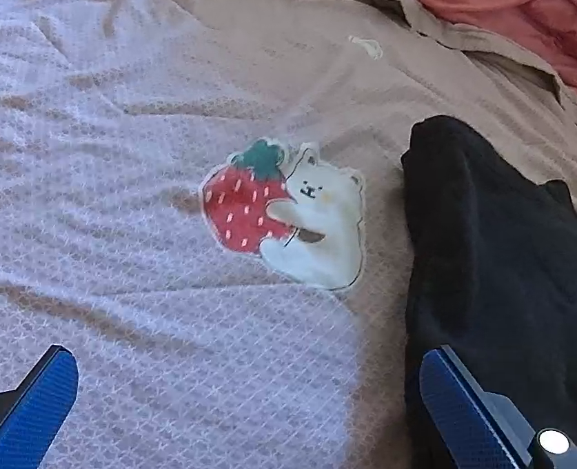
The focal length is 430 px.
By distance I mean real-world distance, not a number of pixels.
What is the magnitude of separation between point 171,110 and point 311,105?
90mm

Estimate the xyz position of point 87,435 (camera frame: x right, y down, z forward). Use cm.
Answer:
(-6.2, 6.4, 11.3)

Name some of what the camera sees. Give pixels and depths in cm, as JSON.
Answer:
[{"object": "printed strawberry-and-bear motif", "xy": [289, 214], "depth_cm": 20.6}, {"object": "bed sheet", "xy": [82, 238], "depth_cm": 16.1}]

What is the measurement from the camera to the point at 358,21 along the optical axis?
1.252ft

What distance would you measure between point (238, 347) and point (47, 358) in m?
0.076

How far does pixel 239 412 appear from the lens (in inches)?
5.38

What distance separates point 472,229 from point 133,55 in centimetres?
22.6

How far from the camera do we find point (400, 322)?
18.8cm

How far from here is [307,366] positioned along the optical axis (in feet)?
0.519

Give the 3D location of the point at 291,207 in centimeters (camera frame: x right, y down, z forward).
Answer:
(0.2, -1.3, 20.9)

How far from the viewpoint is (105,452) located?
111 millimetres

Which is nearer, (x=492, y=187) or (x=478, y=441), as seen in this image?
(x=478, y=441)

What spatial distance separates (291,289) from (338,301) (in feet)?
0.073

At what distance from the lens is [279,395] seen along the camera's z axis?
0.146 m

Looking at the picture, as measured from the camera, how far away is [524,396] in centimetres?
14.5

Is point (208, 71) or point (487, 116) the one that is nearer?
point (208, 71)

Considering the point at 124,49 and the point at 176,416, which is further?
the point at 124,49

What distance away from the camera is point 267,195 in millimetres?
208
